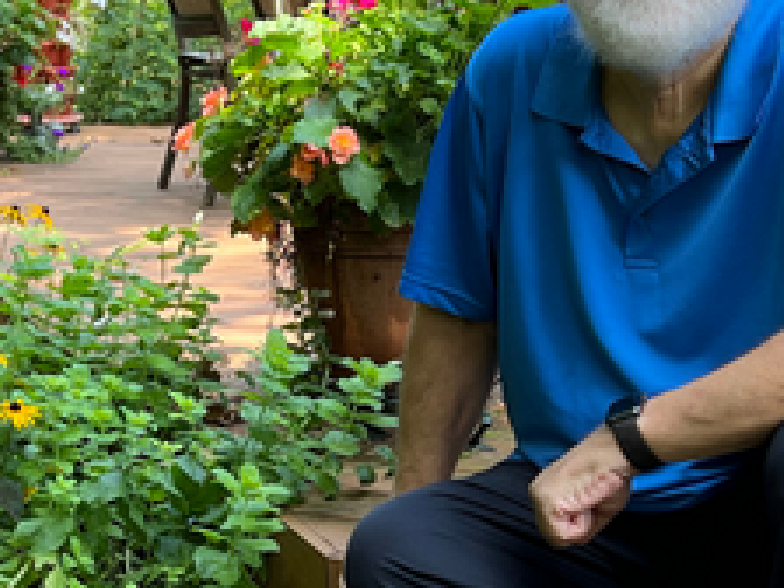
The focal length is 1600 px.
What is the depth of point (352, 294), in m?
2.590
